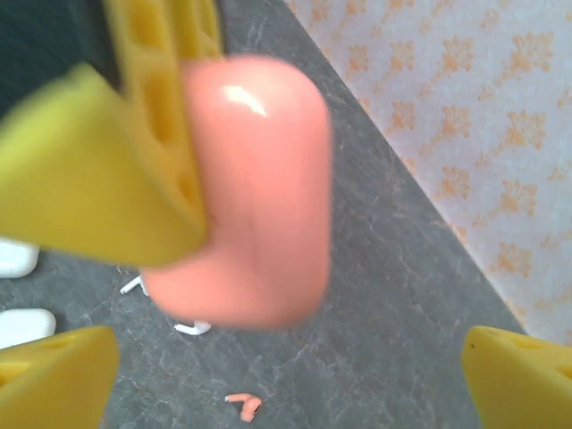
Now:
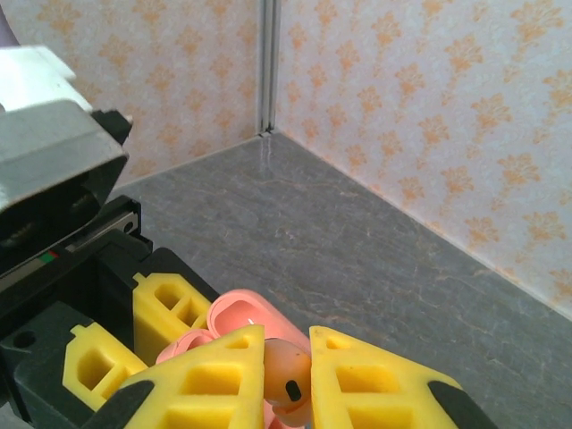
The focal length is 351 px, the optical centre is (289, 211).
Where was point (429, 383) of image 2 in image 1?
on the gripper
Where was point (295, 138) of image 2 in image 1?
[298, 15]
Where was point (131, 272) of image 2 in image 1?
moved
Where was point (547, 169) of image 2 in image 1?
[554, 138]
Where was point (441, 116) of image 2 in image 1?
[472, 41]
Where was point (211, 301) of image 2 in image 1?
moved
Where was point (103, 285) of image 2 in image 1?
out of view
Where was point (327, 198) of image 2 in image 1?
hidden
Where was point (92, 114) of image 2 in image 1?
moved
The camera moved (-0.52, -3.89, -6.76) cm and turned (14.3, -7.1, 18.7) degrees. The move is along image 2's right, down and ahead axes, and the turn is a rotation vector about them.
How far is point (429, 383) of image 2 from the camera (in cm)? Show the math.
Same point in image 1: it moves with the camera, so can't triangulate
Depth ≈ 6.2 cm
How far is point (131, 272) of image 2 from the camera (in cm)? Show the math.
Same point in image 1: it moved, so can't triangulate
Depth ≈ 13.8 cm
